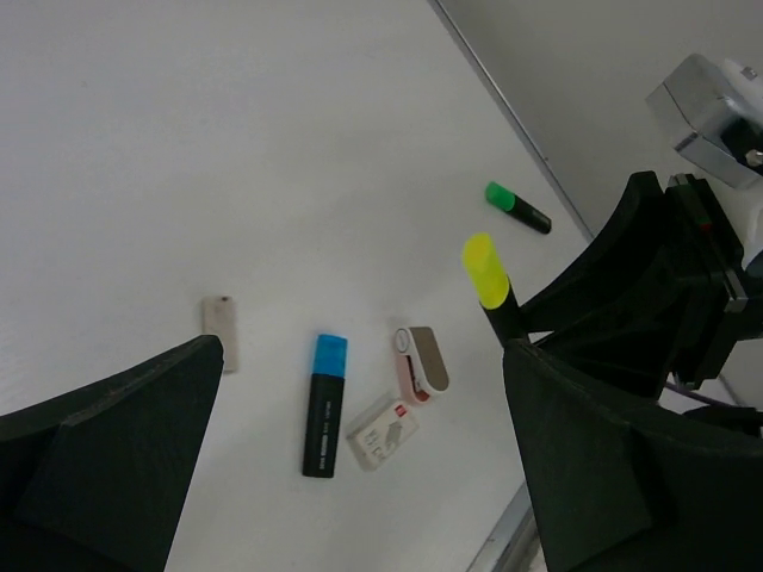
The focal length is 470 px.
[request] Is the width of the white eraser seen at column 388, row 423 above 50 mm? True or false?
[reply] False
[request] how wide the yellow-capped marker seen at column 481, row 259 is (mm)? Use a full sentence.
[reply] The breadth of the yellow-capped marker seen at column 481, row 259 is about 17 mm.
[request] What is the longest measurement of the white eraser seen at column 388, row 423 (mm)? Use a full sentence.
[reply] Physically, the white eraser seen at column 388, row 423 is about 56 mm in length.
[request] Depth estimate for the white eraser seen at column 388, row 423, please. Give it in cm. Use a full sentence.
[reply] Relative to the camera, the white eraser seen at column 388, row 423 sits at a depth of 36.4 cm.
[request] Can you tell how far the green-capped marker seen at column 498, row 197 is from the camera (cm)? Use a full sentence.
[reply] Relative to the camera, the green-capped marker seen at column 498, row 197 sits at a depth of 54.6 cm.
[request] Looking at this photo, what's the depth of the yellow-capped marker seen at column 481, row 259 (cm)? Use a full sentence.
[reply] The z-distance from the camera to the yellow-capped marker seen at column 481, row 259 is 23.7 cm.
